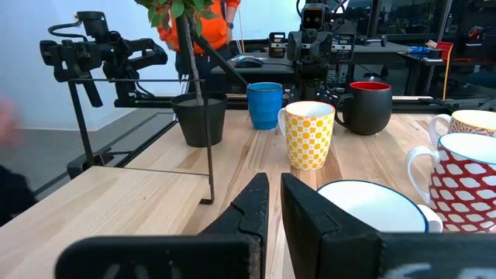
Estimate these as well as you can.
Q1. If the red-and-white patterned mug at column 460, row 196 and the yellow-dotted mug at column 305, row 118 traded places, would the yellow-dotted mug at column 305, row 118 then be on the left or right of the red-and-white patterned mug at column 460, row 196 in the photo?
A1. right

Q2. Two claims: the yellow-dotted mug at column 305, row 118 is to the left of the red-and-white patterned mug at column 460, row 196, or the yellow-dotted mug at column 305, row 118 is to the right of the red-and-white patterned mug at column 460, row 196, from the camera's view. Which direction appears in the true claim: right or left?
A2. left

